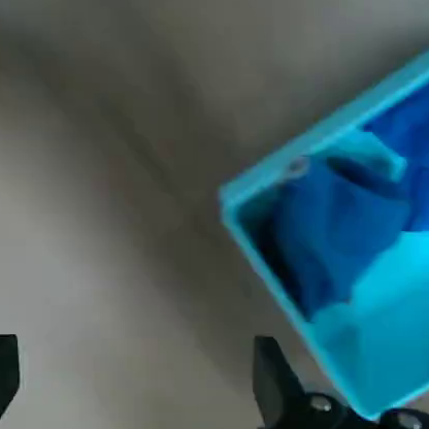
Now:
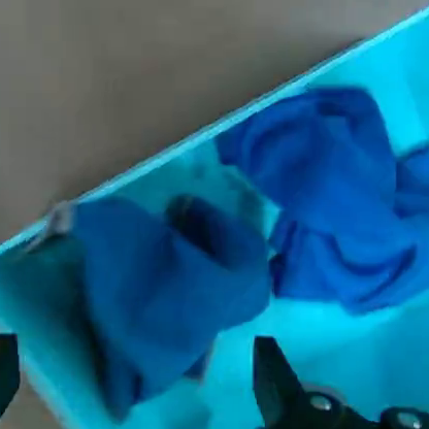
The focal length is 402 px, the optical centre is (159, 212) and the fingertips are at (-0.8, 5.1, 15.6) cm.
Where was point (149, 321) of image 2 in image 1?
[337, 239]
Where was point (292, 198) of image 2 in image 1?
[423, 150]
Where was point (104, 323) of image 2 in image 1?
[312, 241]
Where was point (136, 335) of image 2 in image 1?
[329, 250]
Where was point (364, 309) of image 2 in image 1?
out of view
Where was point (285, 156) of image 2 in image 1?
[416, 120]
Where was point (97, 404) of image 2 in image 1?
[292, 308]
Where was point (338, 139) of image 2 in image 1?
out of view
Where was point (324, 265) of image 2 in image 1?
out of view
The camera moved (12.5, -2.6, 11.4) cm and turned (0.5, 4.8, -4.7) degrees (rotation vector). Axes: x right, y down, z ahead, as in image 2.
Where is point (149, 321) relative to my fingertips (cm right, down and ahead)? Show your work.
In image 1: (337, 239)
Lens distortion: small
Corrected for the turn = (337, 239) rotated by (-0.5, -4.8, 4.7) degrees = (295, 254)
Parallax in x = 295 − 149 = 146 px
Pixels from centre = 295 − 159 = 136 px
Depth = (focal length × move right − pixels from centre × move ahead) ÷ parallax = (402 × 12.5 − 136 × 11.4) ÷ 146 = (5025 − 1550.4) ÷ 146 = 3474.6 ÷ 146 = 23.8 cm
Right of the camera = (x − centre x) × depth ÷ focal length = (149 − 159) × 23.8 ÷ 402 = -0.6 cm
Down from the camera = (y − centre y) × depth ÷ focal length = (321 − 212) × 23.8 ÷ 402 = 6.5 cm
Offset = (right, down, depth) − fingertips = (-0.6, 6.5, 23.8) − (-0.8, 5.1, 15.6) = (0.2, 1.4, 8.2) cm
If I closed now, would that point be between the fingertips? no
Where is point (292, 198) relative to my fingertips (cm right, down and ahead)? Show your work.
In image 1: (423, 150)
Lens distortion: small
Corrected for the turn = (423, 150) rotated by (-0.5, -4.8, 4.7) degrees = (381, 176)
Parallax in x = 381 − 292 = 89 px
Pixels from centre = 381 − 159 = 222 px
Depth = (focal length × move right − pixels from centre × move ahead) ÷ parallax = (402 × 12.5 − 222 × 11.4) ÷ 89 = (5025 − 2530.8) ÷ 89 = 2494.2 ÷ 89 = 28.0 cm
Right of the camera = (x − centre x) × depth ÷ focal length = (292 − 159) × 28.0 ÷ 402 = 9.3 cm
Down from the camera = (y − centre y) × depth ÷ focal length = (198 − 212) × 28.0 ÷ 402 = -1.0 cm
Offset = (right, down, depth) − fingertips = (9.3, -1.0, 28.0) − (-0.8, 5.1, 15.6) = (10.1, -6.1, 12.4) cm
If I closed now, would that point be between the fingertips? no
